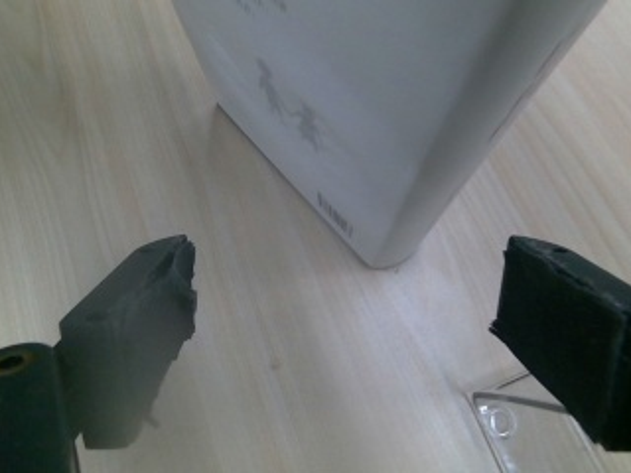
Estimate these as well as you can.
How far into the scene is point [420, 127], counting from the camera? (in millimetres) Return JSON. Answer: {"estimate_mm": 120}
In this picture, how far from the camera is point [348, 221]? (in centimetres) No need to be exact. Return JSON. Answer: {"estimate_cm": 22}
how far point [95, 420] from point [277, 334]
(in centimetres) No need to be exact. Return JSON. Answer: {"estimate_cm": 17}
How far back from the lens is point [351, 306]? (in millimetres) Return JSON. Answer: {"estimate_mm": 239}
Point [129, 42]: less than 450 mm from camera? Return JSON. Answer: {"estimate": true}
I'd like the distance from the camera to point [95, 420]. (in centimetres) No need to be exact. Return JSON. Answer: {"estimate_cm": 7}
